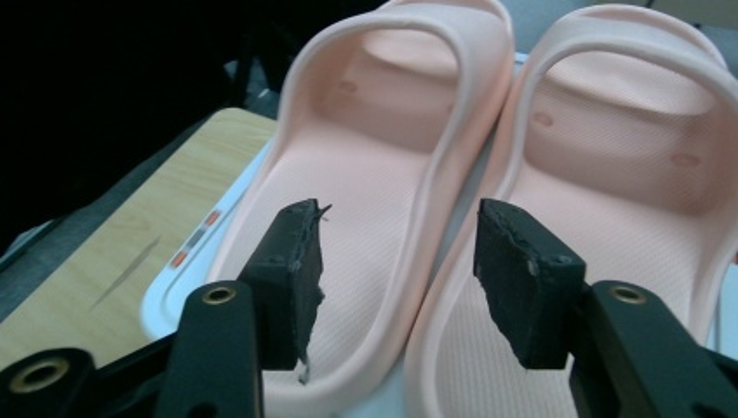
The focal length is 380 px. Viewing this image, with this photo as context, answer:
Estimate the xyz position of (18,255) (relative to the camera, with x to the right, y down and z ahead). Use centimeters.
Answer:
(-84.8, 11.3, 91.1)

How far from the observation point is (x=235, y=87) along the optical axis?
1452mm

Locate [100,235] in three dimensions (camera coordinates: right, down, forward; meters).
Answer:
(-0.296, 0.030, 0.414)

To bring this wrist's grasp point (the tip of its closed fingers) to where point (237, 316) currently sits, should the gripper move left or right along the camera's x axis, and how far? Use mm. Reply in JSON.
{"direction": "left", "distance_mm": 30}

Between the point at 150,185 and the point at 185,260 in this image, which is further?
the point at 150,185

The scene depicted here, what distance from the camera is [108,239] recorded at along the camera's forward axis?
1.346 feet

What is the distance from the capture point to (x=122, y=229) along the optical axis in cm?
41.7

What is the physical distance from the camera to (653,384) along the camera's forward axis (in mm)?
49

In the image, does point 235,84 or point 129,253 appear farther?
point 235,84

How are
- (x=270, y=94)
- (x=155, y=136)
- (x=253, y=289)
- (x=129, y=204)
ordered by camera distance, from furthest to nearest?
(x=270, y=94), (x=155, y=136), (x=129, y=204), (x=253, y=289)

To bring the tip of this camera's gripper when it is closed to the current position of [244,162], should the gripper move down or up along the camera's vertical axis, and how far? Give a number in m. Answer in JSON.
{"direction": "up", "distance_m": 0.062}

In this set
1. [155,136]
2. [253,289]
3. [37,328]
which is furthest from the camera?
[155,136]

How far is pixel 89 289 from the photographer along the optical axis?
37.7cm

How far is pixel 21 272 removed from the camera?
0.911 meters

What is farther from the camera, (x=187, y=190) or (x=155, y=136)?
(x=155, y=136)

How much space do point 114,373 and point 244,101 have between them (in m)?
1.586

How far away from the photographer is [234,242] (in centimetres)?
20.7

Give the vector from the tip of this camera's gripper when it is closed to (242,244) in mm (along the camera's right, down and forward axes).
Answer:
(-77, 13, 94)

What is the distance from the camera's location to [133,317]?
0.356 metres

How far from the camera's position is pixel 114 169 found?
1.079 metres

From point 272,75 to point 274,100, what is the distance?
9.7 centimetres

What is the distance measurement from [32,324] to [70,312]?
1.37 inches

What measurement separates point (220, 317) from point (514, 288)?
59 millimetres

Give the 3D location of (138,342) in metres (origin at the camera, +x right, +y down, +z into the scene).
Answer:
(-0.209, 0.122, 0.342)

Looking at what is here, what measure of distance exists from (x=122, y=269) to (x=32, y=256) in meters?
0.798

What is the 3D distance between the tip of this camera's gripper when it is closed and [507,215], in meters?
0.032

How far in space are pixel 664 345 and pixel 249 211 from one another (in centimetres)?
19.7
